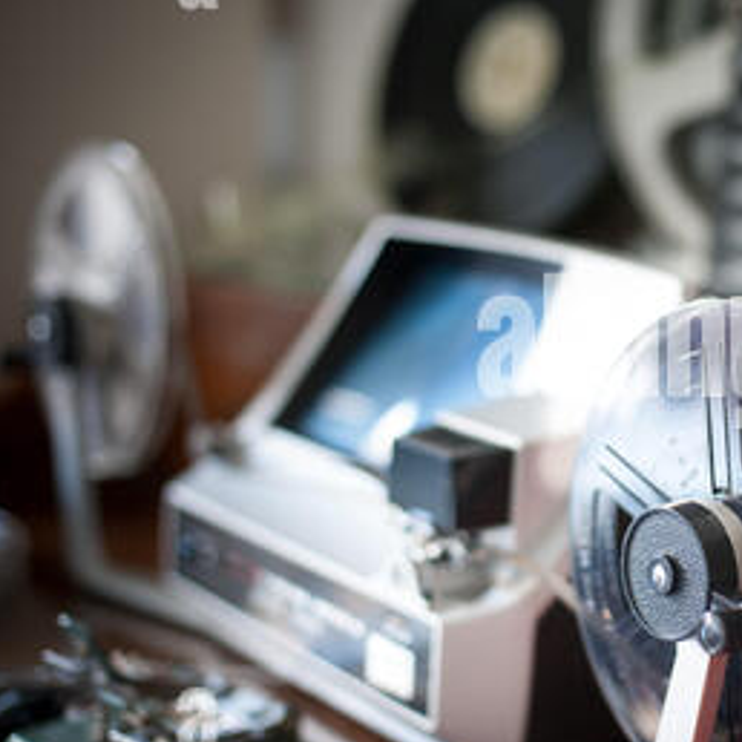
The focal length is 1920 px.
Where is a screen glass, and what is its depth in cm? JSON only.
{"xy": [421, 346], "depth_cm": 75.6}
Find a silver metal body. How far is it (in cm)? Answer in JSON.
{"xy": [378, 536], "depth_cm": 69.4}
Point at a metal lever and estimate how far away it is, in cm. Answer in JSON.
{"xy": [688, 717], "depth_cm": 55.9}
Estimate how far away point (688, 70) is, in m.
0.98
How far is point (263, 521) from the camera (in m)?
0.71
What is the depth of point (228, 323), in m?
0.96
